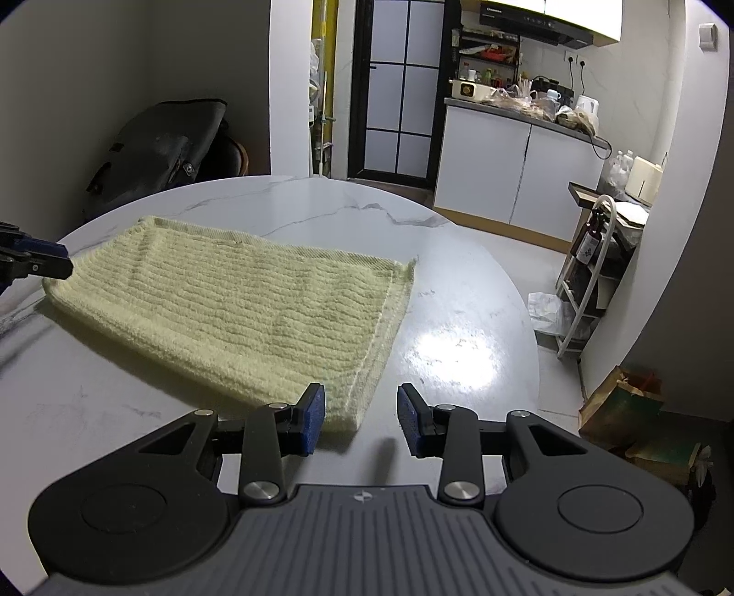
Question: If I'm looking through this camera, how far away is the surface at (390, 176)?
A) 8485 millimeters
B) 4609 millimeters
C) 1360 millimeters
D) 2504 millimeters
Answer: D) 2504 millimeters

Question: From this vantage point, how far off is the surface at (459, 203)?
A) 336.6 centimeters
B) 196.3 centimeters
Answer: B) 196.3 centimeters

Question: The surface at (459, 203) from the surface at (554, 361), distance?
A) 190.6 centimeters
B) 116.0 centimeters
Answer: B) 116.0 centimeters

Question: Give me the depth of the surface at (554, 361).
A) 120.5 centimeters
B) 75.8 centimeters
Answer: A) 120.5 centimeters

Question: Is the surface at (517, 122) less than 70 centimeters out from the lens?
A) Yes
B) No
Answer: B) No

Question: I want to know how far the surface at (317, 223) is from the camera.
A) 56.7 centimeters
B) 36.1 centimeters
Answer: B) 36.1 centimeters

